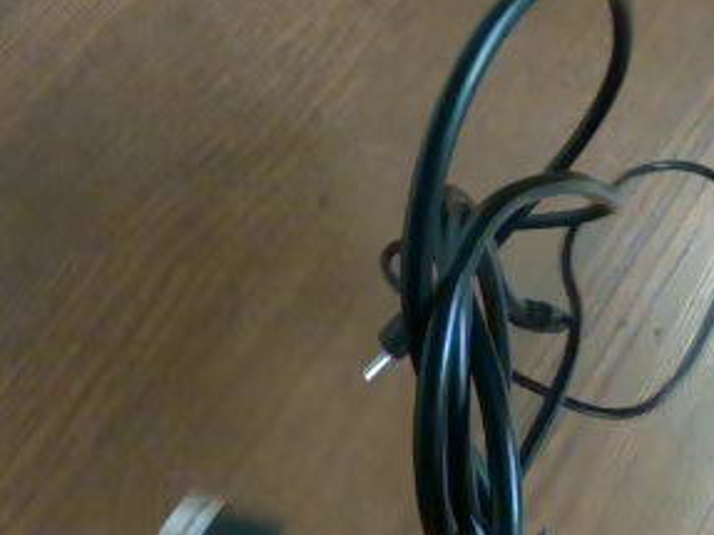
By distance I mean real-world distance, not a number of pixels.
The point at x=138, y=250 and the point at x=210, y=312 sit about 3.9 cm from each other.
Between the point at x=120, y=372 and the point at x=690, y=16, the distance is 32.6 cm.
From where the picture was taken, the point at x=600, y=255 is about 36.5 cm away.
The distance from the camera to the point at x=543, y=70 is 39.2 cm.
The 3D distance between the point at x=543, y=70 and the point at x=342, y=372 comes to 17.7 cm.
